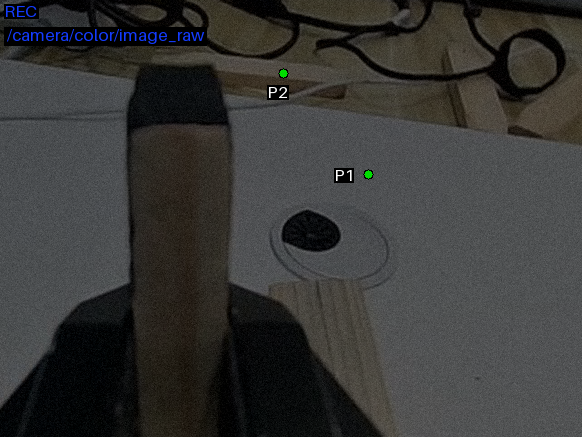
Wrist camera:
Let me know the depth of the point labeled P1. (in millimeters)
309
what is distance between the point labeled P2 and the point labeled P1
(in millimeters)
117
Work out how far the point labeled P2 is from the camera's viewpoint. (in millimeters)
386
